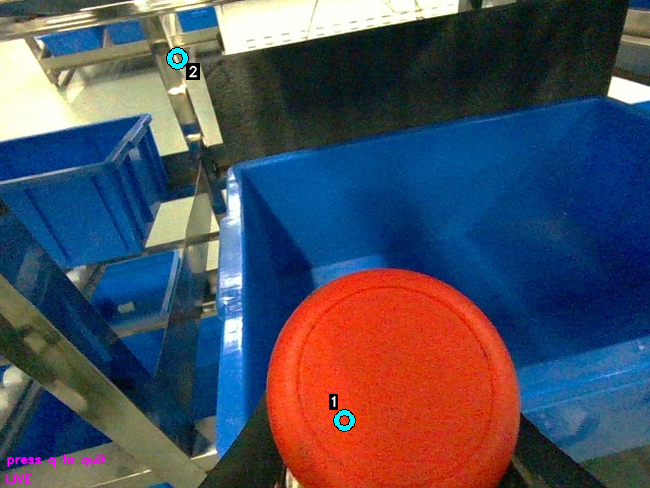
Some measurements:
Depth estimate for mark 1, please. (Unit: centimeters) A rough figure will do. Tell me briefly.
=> 6 cm from the camera.
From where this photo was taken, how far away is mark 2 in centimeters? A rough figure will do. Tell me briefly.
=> It's roughly 79 cm from the lens.
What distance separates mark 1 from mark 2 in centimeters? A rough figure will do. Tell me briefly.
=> Around 88 cm.
